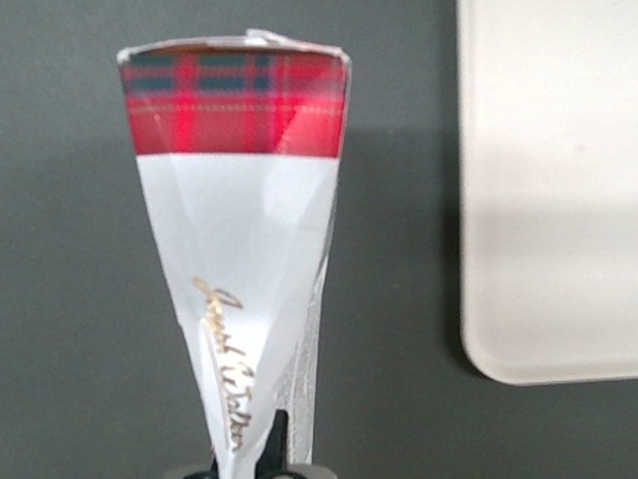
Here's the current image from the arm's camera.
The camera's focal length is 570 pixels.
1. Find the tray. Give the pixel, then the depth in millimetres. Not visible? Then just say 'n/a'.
(612, 130), 326 mm
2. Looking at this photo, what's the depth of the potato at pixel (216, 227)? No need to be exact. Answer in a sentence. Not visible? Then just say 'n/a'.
n/a
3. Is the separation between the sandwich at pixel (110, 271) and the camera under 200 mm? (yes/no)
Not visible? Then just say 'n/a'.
n/a
